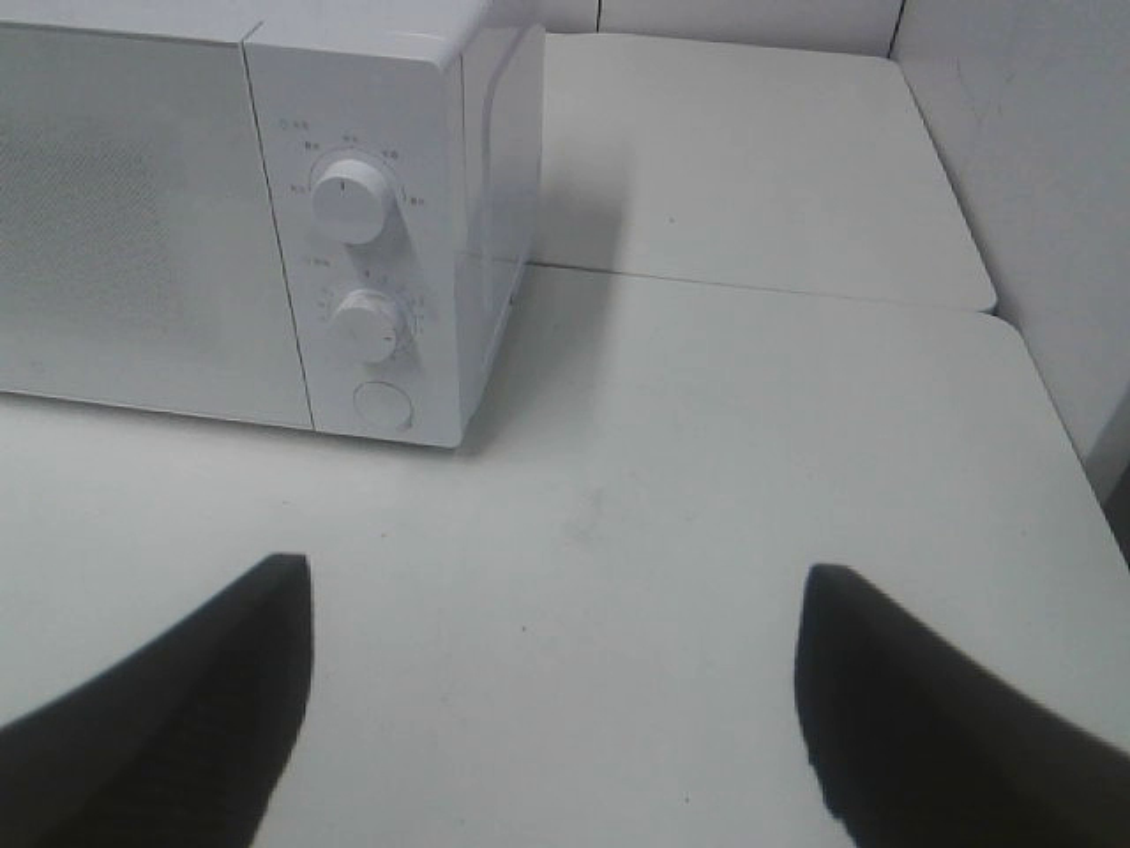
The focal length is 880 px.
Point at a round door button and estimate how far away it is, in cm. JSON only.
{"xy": [382, 405], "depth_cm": 52.2}
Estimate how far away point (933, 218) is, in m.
0.795
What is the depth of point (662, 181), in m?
0.838
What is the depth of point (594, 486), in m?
0.531
